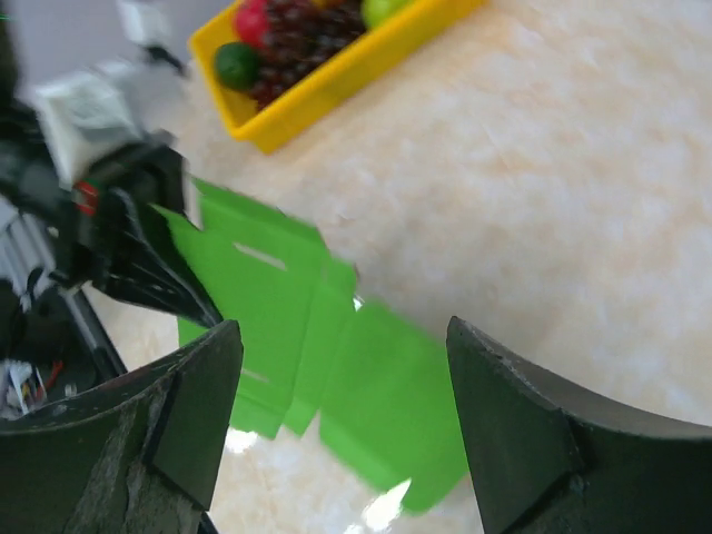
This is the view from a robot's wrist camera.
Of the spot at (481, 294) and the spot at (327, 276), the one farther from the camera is the spot at (481, 294).
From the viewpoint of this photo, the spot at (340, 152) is 21 inches away.
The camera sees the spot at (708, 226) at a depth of 14 inches.
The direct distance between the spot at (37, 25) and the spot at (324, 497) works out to 29 inches.
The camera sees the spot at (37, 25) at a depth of 24 inches.
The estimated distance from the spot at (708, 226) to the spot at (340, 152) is 14 inches.
